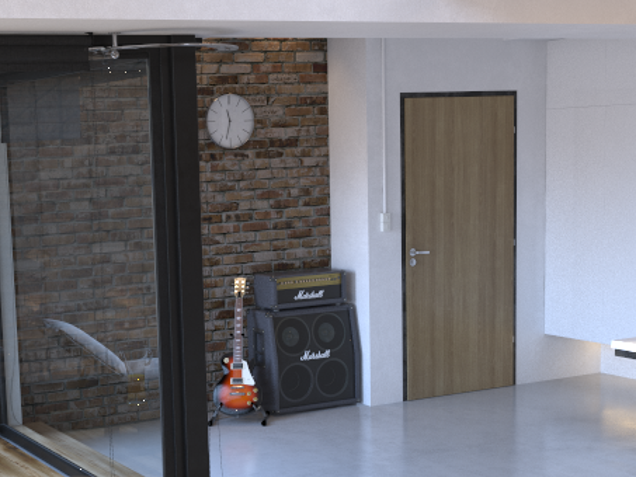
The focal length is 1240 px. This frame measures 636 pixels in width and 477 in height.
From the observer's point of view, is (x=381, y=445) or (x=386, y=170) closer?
(x=381, y=445)

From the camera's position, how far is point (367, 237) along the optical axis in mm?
8564

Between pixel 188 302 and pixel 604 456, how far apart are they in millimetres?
3282

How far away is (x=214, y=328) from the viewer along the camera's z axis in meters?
8.47

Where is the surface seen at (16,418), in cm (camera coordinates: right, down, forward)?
(-119, 71, 479)

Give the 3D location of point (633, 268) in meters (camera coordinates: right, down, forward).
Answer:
(2.10, 0.21, 8.68)

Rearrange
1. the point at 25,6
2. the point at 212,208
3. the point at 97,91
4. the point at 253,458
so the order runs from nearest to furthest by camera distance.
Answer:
the point at 25,6
the point at 97,91
the point at 253,458
the point at 212,208

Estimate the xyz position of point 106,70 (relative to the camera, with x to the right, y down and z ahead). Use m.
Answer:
(-0.82, -0.65, 4.80)

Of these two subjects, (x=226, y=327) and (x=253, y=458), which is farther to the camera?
(x=226, y=327)

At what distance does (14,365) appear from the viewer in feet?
15.7

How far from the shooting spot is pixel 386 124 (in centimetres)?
858

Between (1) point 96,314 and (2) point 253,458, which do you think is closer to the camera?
(1) point 96,314

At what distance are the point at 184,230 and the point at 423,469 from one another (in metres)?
2.70

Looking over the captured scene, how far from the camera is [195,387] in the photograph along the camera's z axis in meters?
4.94

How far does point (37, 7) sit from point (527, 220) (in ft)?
19.2

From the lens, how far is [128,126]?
4835mm

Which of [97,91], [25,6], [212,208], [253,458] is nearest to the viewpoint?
[25,6]

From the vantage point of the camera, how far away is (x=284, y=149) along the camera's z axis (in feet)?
28.5

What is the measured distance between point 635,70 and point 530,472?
10.0 feet

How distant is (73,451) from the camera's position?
486cm

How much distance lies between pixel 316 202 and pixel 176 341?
4.04 metres

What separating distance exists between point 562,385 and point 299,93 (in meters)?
2.87

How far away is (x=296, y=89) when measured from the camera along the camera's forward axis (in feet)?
28.6
